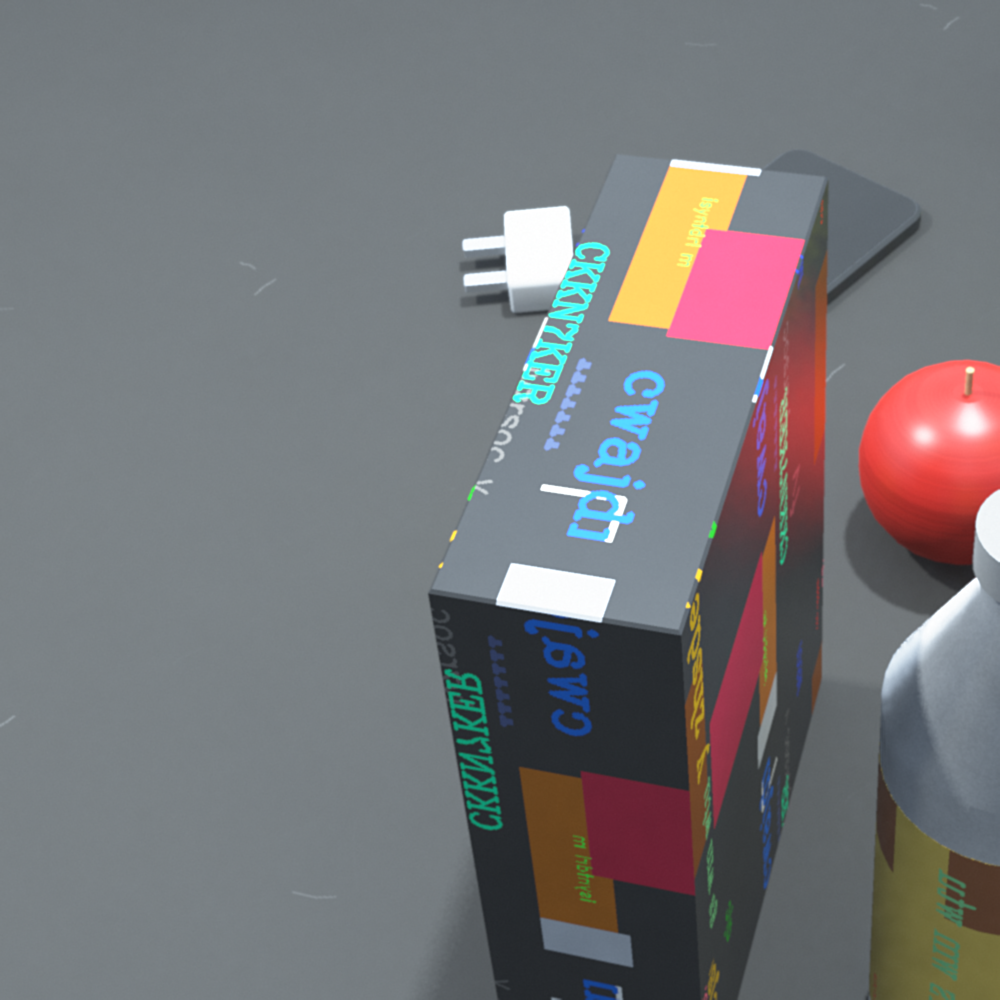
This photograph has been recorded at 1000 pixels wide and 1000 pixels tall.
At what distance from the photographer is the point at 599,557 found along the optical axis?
51.3 centimetres

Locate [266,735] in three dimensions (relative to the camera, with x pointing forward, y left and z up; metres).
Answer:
(0.756, 0.078, -0.079)

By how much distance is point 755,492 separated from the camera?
0.564 meters

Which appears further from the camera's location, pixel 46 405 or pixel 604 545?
pixel 46 405

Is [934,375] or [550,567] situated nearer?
[550,567]

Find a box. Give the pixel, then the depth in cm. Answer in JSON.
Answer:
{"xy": [646, 590], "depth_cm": 50.5}

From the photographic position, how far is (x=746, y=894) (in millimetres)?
654

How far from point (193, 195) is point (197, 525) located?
0.199 metres

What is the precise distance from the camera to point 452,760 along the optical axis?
29.20 inches

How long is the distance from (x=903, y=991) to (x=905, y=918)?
0.034 metres

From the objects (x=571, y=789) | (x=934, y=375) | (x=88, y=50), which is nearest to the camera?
(x=571, y=789)

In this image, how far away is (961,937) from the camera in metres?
0.574

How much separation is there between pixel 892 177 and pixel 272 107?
27.7 cm

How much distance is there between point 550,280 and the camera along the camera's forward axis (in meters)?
0.882

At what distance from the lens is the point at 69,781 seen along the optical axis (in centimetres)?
75.0

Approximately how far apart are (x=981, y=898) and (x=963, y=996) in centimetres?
4.6

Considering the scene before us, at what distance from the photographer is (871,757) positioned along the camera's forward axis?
0.727 m

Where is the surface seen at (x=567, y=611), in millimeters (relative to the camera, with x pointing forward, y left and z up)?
(503, -15, -25)
